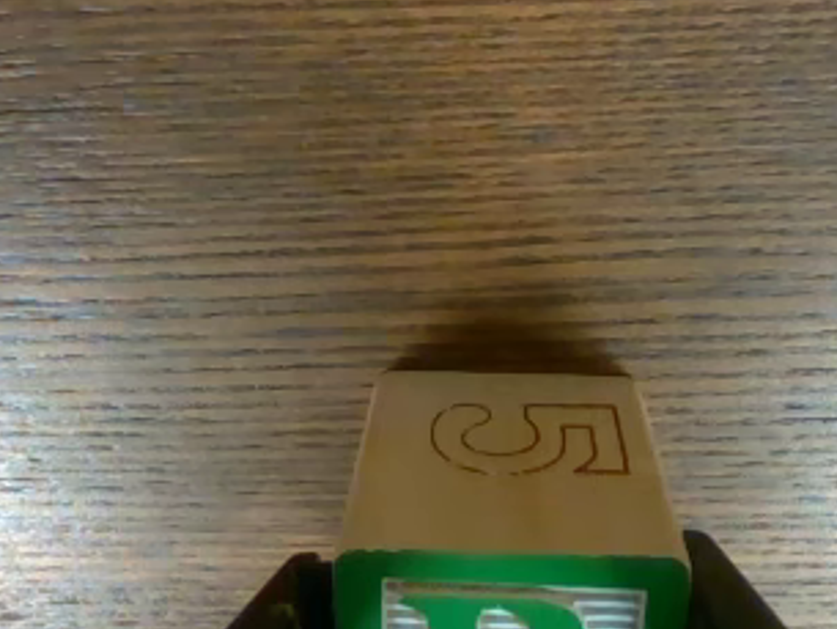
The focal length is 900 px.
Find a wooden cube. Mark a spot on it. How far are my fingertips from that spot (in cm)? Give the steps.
Where the fingertips would meet: pixel (465, 604), depth ≈ 9.5 cm
Wooden cube: pixel (514, 558), depth ≈ 7.3 cm
Ahead = object depth − fingertip depth = 7.3 − 9.5 = -2.2 cm
Right of the fingertips ≈ 0.4 cm
Down from the fingertips ≈ -1.2 cm
Total distance = √(ahead² + right² + down²) = √((-2.2)² + 0.4² + (-1.2)²) = 2.5 cm
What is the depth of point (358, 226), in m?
0.098
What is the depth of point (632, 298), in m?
0.100
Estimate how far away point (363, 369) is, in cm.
10.4
